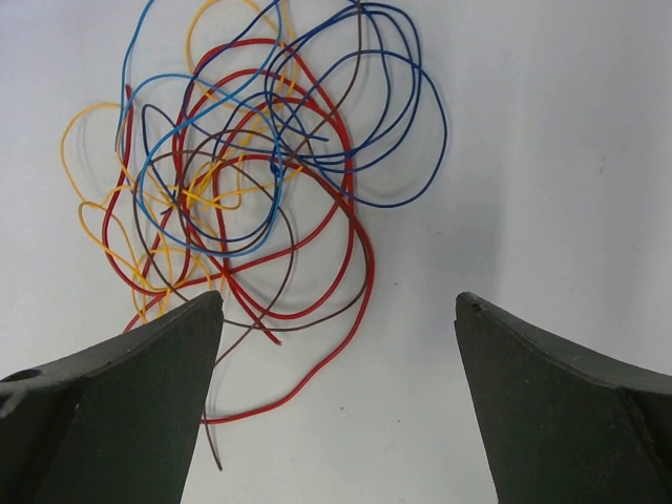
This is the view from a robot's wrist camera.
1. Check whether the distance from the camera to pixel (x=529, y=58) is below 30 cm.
yes
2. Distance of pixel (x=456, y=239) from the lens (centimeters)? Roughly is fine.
23 cm
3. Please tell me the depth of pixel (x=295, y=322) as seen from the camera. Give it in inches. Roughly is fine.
10 in
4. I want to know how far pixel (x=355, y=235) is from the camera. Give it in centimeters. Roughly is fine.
25 cm
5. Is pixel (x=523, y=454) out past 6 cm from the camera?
yes
